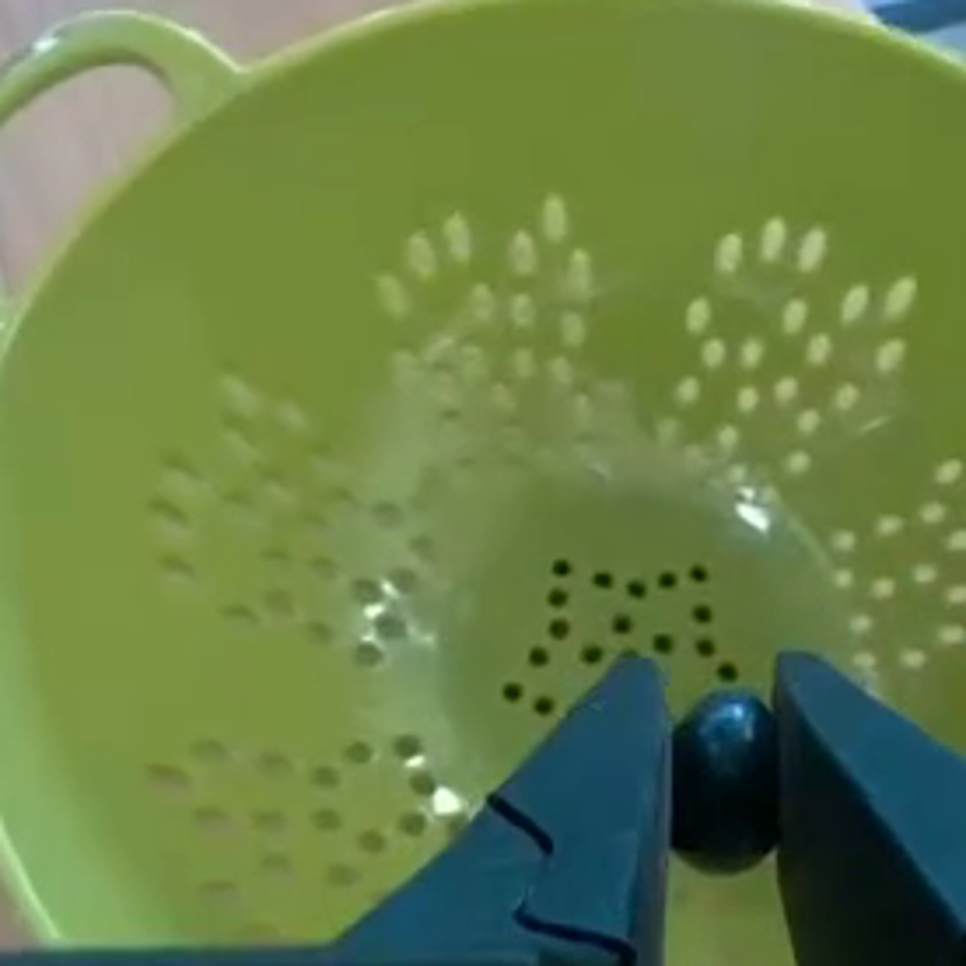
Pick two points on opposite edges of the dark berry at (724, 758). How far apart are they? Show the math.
Physical size ≈ 1.6 cm
Edge pixels: (724, 694), (724, 873)
Size in pixels = 873 - 694 = 179 px
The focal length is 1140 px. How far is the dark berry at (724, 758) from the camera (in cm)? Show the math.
Distance from the camera = focal length · physical size / size in pixels = 1140 · 1.6 / 179 = 10.2 cm
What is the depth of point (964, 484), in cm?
17.4
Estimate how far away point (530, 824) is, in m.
0.07
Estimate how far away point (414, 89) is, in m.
0.15
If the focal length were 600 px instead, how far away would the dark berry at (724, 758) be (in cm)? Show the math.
Distance from the camera = focal length · physical size / size in pixels = 600 · 1.6 / 179 = 5.4 cm
